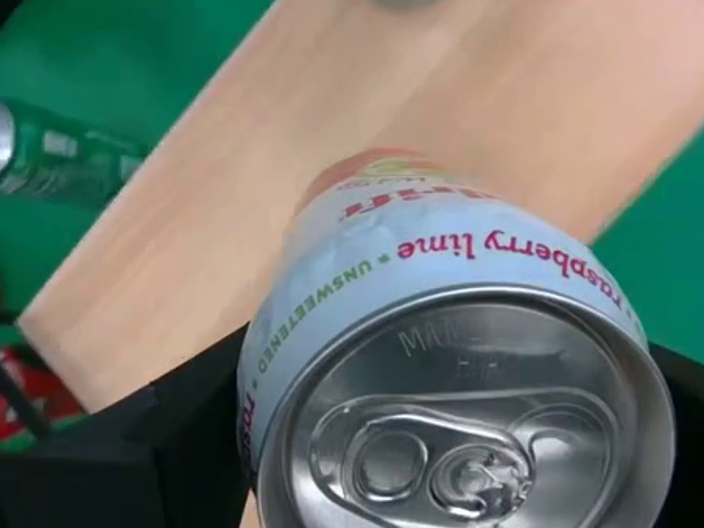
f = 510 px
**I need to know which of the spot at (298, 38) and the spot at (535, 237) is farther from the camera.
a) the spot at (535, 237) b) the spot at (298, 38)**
b

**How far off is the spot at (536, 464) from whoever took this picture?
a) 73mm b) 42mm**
a

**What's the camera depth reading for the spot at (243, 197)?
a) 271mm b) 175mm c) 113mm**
a

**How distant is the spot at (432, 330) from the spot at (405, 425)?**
15mm.

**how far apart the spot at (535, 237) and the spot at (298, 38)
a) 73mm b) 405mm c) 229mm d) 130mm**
c

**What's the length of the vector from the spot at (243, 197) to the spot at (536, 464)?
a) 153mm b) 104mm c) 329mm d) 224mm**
d

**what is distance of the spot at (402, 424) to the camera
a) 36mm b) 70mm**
b

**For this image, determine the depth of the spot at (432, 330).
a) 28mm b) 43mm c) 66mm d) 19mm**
c

